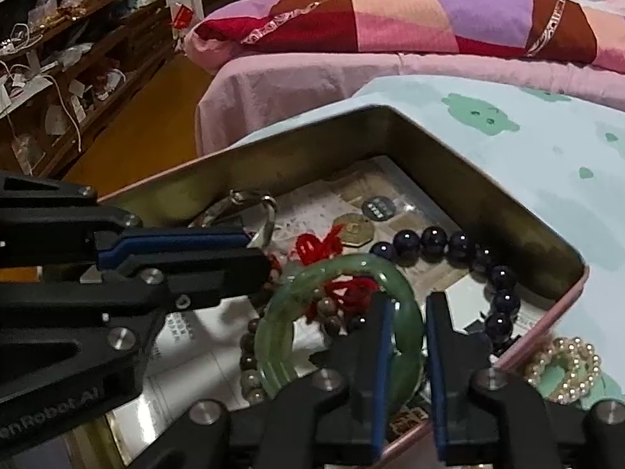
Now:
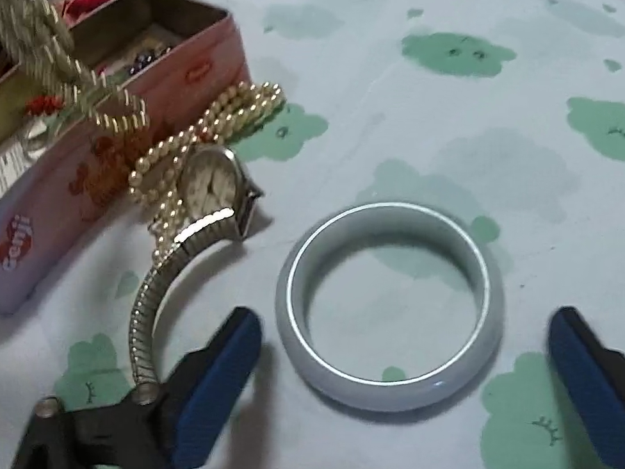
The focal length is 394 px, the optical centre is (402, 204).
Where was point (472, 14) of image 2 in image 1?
out of view
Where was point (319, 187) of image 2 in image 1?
out of view
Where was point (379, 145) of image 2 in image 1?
out of view
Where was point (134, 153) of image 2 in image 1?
hidden
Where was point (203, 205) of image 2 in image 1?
out of view
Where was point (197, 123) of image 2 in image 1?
hidden
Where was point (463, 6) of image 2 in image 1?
out of view
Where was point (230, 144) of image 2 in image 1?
hidden
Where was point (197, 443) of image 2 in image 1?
on the gripper
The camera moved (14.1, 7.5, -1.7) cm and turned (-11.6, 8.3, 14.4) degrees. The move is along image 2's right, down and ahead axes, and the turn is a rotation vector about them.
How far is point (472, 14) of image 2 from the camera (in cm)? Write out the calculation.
In image 1: out of view, so can't triangulate
Depth by eye ~ 24.0 cm
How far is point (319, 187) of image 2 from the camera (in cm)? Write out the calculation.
In image 1: out of view, so can't triangulate
Depth by eye ~ 16.0 cm
